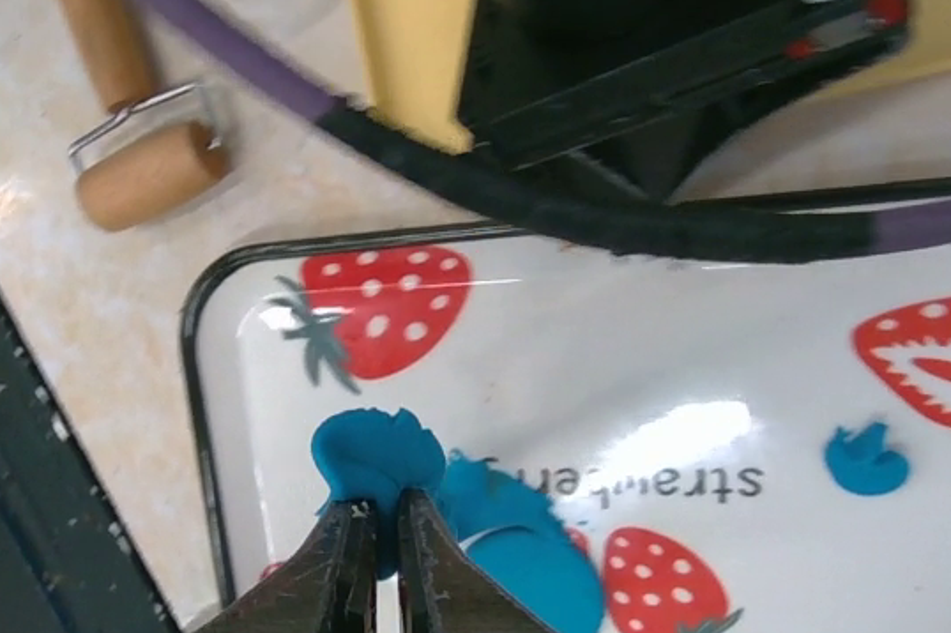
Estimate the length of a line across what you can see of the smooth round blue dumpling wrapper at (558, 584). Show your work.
Actual size ≈ 5.5 cm
Edge pixels: (498, 531), (600, 621)
Size in the image = √((600 − 498)² + (621 − 531)²) = 136 px
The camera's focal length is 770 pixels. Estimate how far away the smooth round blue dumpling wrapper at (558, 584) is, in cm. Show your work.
Depth = focal length × actual size ÷ size in the image = 770 × 5.5 ÷ 136 = 31.1 cm
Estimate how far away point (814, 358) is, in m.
0.267
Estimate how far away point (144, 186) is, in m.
0.304
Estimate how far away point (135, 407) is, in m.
0.366
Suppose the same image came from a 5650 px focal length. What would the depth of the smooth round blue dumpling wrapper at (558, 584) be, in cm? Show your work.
Depth = focal length × actual size ÷ size in the image = 5650 × 5.5 ÷ 136 = 228.5 cm
